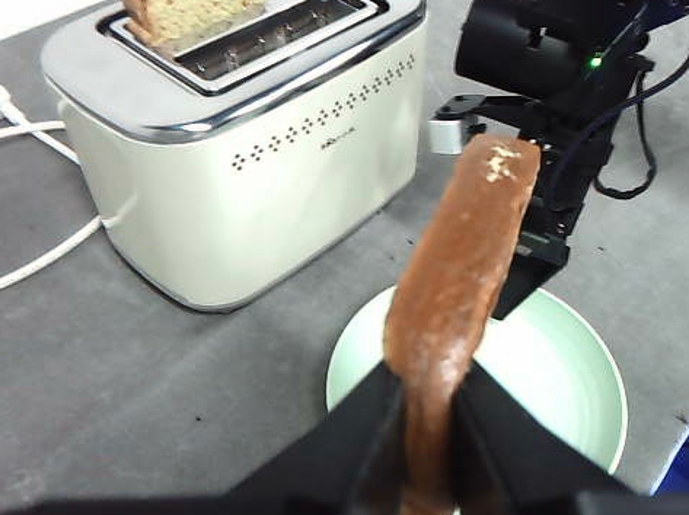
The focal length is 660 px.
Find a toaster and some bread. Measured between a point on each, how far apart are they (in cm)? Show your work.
Toaster: pixel (236, 153), depth ≈ 39.2 cm
Bread: pixel (450, 284), depth ≈ 11.5 cm
Gap across the image ≈ 13.0 cm
Depth gap = 39.2 − 11.5 = 27.7 cm
Total distance = √(gap across the image² + depth gap²) = √(13.0² + 27.7²) = 30.6 cm
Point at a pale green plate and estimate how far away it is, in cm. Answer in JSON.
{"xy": [544, 354], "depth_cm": 48.1}
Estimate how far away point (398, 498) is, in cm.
11.5
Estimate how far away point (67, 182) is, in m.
0.582
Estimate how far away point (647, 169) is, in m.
0.647
